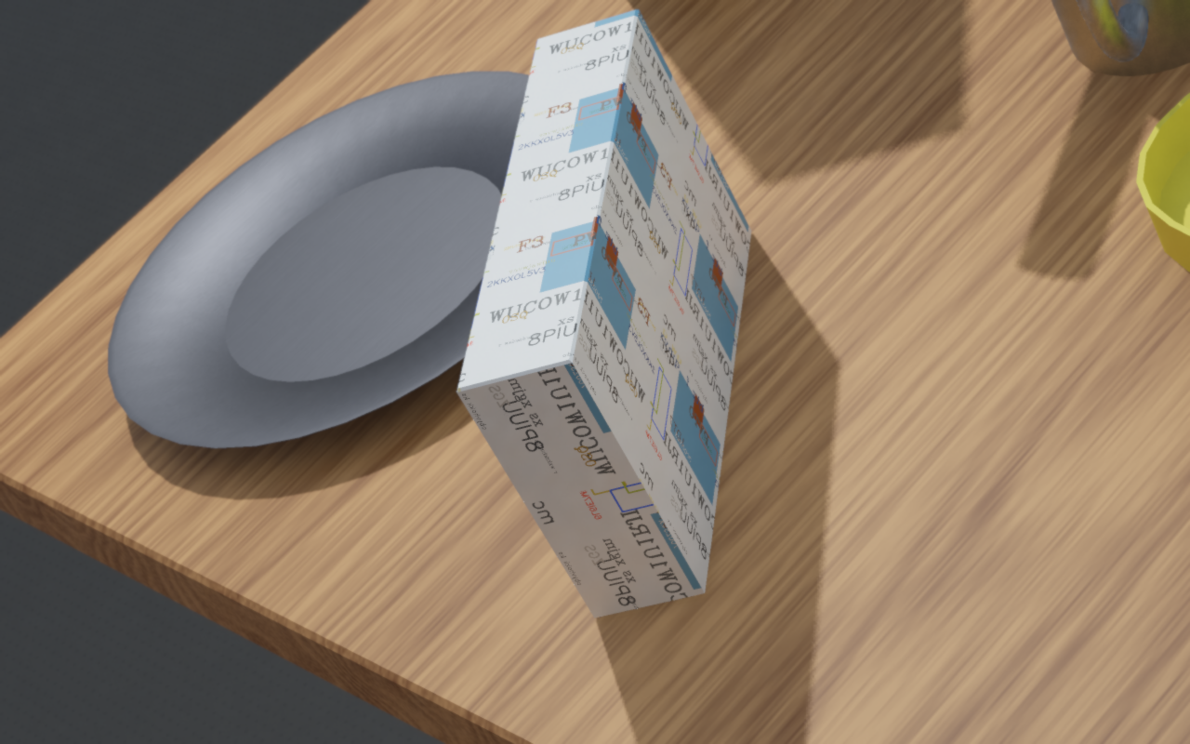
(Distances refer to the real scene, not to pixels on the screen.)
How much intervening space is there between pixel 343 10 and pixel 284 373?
1.577m

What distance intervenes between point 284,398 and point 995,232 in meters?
0.259

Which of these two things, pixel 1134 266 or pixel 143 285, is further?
pixel 143 285

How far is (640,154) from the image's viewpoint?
37.43 inches

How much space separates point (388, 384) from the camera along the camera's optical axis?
3.414 ft

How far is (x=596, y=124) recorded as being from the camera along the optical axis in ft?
3.088

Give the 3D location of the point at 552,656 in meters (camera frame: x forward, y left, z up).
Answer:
(0.920, 0.013, -0.086)

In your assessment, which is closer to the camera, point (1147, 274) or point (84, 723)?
point (1147, 274)

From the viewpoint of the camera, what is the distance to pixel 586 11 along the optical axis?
1.198 meters

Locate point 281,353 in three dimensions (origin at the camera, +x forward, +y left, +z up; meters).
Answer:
(1.100, 0.114, 0.007)

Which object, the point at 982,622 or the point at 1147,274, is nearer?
the point at 982,622

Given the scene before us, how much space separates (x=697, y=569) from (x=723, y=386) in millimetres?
84

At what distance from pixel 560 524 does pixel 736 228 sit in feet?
0.549

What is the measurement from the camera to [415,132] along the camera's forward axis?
116.4 cm

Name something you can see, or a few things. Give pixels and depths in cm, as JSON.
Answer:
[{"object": "box", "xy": [611, 318], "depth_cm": 89.2}]

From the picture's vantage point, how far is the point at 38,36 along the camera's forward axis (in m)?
2.849

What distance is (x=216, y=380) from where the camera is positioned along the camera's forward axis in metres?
1.097

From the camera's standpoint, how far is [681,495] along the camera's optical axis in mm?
912
